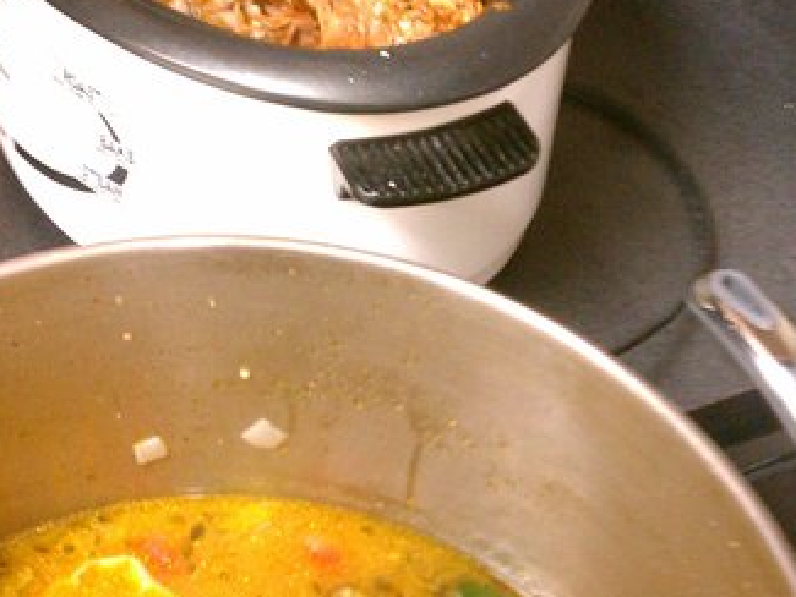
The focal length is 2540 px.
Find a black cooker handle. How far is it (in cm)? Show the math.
Location: (437, 160)
Edge pixels: (341, 179), (537, 140)
Size in the image = sqrt((537 - 341)^2 + (179 - 140)^2) = 200 px
True size: about 10.0 cm
Distance from the camera = focal length * true size / size in the image = 2540 * 10.0 / 200 = 127.0 cm
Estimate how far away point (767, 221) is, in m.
1.527
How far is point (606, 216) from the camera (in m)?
1.515
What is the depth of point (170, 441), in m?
1.408
